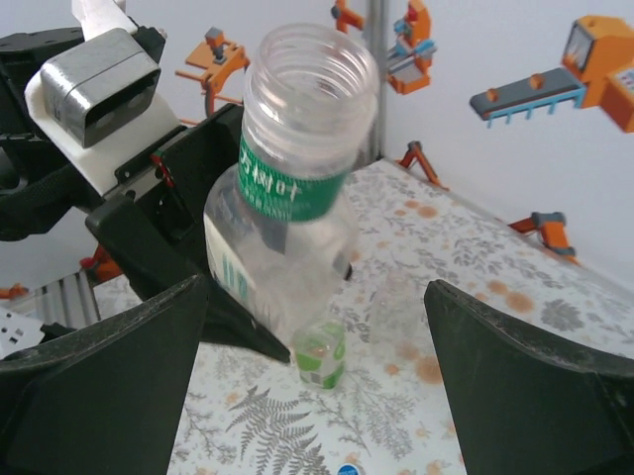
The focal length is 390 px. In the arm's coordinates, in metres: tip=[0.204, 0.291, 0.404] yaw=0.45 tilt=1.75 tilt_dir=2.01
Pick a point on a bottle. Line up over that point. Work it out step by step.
Bottle: pixel (287, 199)
Spot straight below the gripper: (314, 286)
Offset right in the image ≈ -0.005 m
Offset up in the image ≈ 0.007 m
Image right, in the arm's axes = (cos(yaw), sin(yaw)) = (cos(0.45), sin(0.45)) = (0.900, 0.435)
Image up, in the arm's axes = (-sin(yaw), cos(yaw)) = (-0.435, 0.900)
Move = offset right · image right + offset up · image up = -0.005 · (0.900, 0.435) + 0.007 · (-0.435, 0.900) = (-0.008, 0.004) m
New position = tip + move = (0.204, 0.291) + (-0.008, 0.004) = (0.196, 0.295) m
Length of the move = √((-0.008)² + 0.004²) = 0.009 m
Lined up before moving (within 0.02 m)? 0.009 < 0.02, so yes
